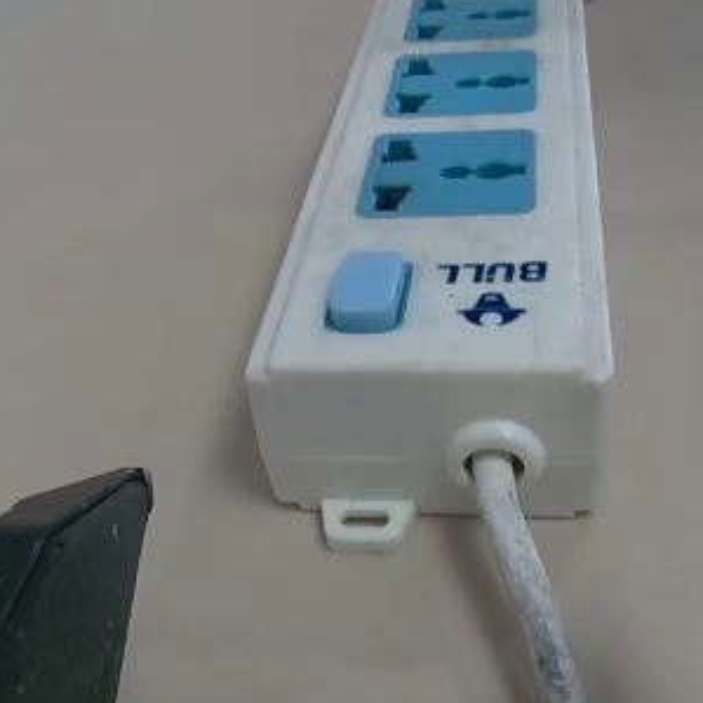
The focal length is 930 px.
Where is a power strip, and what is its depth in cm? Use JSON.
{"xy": [436, 330], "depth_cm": 14.0}
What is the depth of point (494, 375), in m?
0.134
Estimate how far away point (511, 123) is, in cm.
18.5
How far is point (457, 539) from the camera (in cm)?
15.4
